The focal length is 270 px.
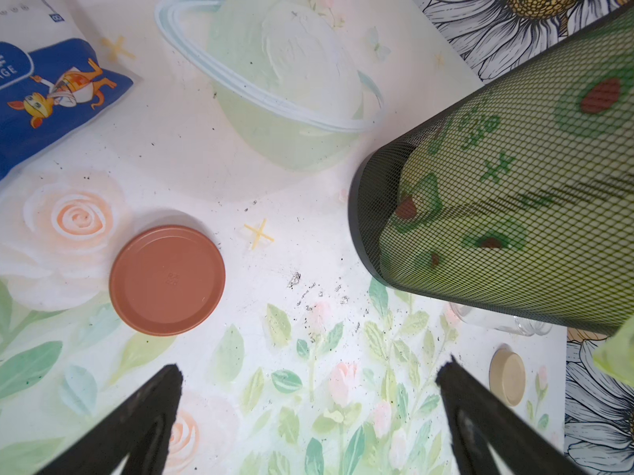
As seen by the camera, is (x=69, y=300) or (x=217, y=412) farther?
(x=217, y=412)

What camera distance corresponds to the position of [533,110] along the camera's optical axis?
0.162 meters

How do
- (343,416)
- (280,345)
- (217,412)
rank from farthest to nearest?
(343,416), (280,345), (217,412)

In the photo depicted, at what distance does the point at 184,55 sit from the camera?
238mm

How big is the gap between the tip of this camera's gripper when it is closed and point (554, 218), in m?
0.160

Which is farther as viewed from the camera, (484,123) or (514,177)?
(484,123)

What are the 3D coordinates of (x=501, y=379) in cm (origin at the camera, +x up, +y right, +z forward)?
(-21.9, 30.5, 45.1)

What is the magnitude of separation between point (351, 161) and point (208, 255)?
0.203m

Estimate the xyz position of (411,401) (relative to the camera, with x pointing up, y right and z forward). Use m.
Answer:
(-0.202, 0.124, 0.358)

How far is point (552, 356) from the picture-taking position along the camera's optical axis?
59.4 centimetres

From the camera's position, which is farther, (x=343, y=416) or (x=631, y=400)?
(x=631, y=400)

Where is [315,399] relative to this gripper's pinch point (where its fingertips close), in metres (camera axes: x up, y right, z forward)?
(-0.111, -0.001, 0.188)

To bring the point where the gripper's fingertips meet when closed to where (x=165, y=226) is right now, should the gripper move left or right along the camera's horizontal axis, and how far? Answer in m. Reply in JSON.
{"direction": "left", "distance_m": 0.117}

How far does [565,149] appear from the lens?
0.478ft

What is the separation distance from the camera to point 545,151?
15.4 cm

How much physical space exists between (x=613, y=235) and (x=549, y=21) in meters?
0.482

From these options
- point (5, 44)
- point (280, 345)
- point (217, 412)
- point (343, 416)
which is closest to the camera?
point (5, 44)

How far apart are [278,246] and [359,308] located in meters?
0.125

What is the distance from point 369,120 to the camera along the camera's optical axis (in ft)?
1.164

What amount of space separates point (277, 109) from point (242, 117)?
0.138 feet

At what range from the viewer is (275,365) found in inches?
10.38

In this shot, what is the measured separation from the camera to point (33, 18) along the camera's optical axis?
0.518ft

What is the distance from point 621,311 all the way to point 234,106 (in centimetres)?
31.8

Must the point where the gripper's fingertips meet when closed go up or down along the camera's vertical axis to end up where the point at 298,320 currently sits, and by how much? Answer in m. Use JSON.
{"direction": "down", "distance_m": 0.033}

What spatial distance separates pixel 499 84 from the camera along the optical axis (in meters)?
0.201

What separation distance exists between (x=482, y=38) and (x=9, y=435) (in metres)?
0.723

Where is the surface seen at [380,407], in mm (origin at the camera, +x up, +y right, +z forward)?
(-194, 77, 330)
